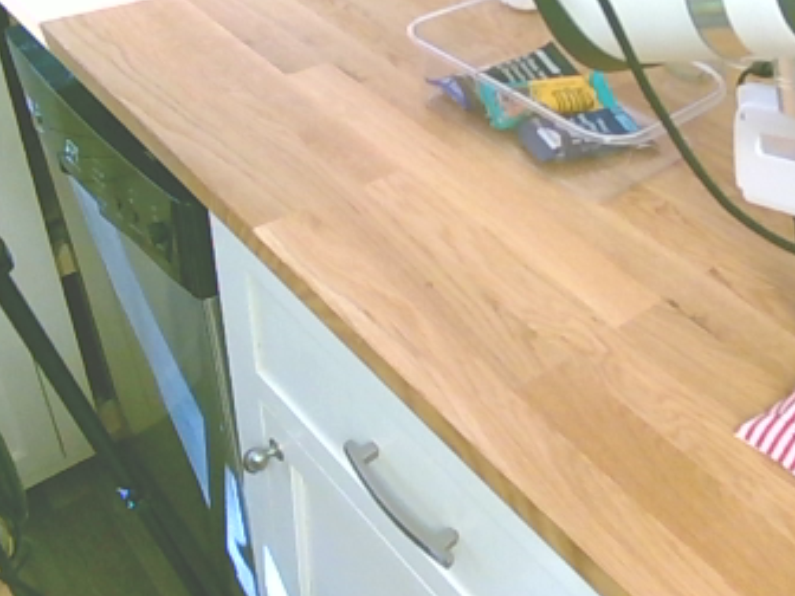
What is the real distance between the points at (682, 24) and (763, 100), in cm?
16.5
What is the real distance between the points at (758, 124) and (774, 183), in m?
0.040
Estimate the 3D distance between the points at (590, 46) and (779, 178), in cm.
17.9
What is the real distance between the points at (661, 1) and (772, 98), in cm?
17.3
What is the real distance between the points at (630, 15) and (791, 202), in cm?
20.1
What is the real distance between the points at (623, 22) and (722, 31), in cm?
5.4
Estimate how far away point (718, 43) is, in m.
0.443
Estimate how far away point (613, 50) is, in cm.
48.5
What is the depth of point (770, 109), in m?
0.581
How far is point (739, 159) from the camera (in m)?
0.625
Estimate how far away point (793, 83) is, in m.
0.515
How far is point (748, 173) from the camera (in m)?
0.622
